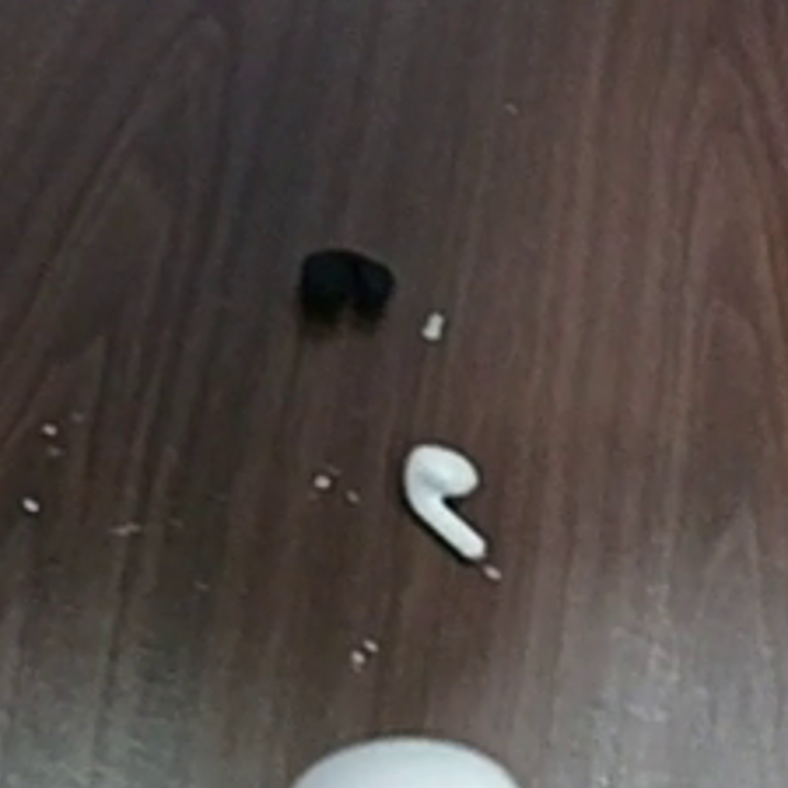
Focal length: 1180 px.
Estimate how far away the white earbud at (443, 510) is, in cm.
30.1
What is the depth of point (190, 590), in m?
0.284
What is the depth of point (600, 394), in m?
0.339
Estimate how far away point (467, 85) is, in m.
0.394
